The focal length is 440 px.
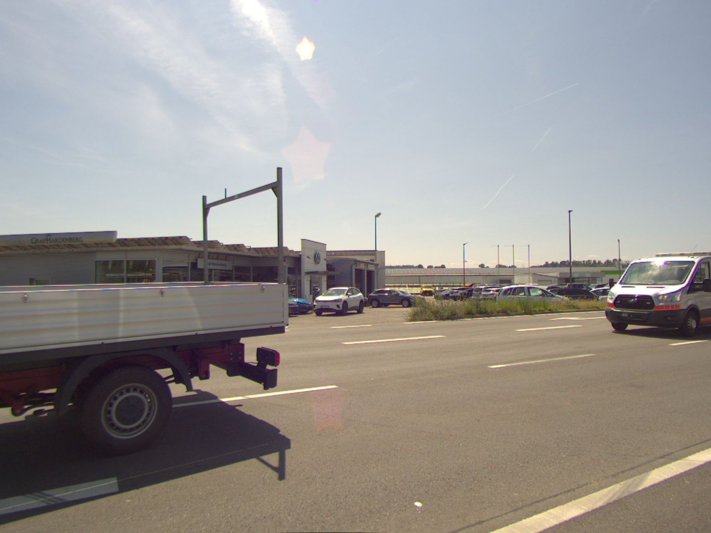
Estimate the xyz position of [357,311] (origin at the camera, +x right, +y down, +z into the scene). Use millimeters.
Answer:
(104, 2499, 25425)

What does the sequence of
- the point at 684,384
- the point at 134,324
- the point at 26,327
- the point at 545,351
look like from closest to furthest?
1. the point at 26,327
2. the point at 134,324
3. the point at 684,384
4. the point at 545,351

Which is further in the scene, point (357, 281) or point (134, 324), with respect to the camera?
point (357, 281)

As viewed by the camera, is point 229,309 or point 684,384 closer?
point 229,309

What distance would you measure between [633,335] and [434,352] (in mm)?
6435

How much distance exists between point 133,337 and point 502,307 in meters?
17.0

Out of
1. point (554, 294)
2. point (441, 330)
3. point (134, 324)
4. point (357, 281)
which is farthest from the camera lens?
point (357, 281)

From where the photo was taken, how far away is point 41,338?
10.1 feet

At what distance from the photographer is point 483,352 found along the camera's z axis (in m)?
8.68

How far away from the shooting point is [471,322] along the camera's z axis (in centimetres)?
1448

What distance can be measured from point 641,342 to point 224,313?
32.9ft

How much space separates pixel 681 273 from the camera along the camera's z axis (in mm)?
13550

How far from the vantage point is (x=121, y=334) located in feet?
11.3

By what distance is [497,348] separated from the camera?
30.7ft

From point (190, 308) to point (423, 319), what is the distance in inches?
472

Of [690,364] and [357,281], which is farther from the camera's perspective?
[357,281]

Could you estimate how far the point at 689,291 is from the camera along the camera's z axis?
41.0ft

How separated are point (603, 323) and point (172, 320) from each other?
14.1 m

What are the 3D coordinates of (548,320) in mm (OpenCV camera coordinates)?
(6453, 1761, 15042)

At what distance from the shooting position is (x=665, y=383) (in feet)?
20.4

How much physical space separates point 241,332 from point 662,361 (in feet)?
24.8

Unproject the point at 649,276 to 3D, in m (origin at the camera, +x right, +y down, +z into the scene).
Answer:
(9.27, 0.30, 14.33)

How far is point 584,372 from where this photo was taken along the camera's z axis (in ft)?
22.6
